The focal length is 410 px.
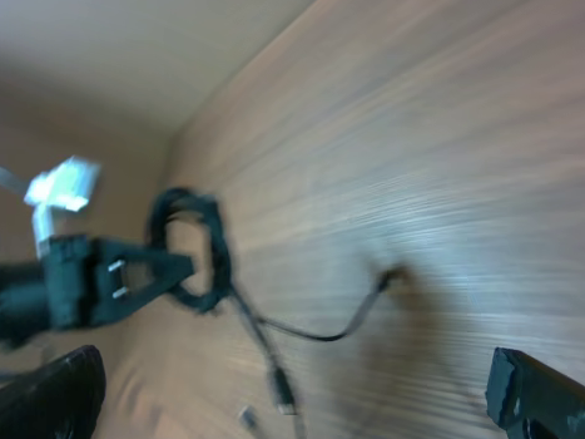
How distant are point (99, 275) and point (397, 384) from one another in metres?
0.231

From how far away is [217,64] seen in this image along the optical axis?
31.53 inches

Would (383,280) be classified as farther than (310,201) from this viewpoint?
No

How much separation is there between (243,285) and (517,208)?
355 millimetres

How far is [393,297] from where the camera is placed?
32.5 centimetres

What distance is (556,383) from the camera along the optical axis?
2.86 inches

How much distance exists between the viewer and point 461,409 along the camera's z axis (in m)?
0.254

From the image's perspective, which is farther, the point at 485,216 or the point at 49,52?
the point at 49,52

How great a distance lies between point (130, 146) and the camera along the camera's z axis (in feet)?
3.276

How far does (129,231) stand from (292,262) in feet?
2.073

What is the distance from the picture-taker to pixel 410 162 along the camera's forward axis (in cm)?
35.3

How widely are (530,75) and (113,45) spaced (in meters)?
0.763

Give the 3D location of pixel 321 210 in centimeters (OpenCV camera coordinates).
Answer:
(3.2, -1.0, 44.0)

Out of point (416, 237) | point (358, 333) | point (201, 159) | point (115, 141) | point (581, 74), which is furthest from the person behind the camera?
point (115, 141)

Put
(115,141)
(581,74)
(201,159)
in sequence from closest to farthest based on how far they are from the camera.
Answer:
(581,74), (201,159), (115,141)

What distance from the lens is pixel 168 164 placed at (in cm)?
101.7

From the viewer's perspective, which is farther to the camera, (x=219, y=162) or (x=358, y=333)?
(x=219, y=162)

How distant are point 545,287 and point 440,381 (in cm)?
9.3

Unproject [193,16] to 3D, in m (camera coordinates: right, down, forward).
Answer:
(-0.169, -0.347, 0.695)

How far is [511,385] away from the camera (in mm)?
87

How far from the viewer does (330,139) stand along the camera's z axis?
1.528 ft

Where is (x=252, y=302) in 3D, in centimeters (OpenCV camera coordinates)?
(-4.9, 10.2, 50.1)
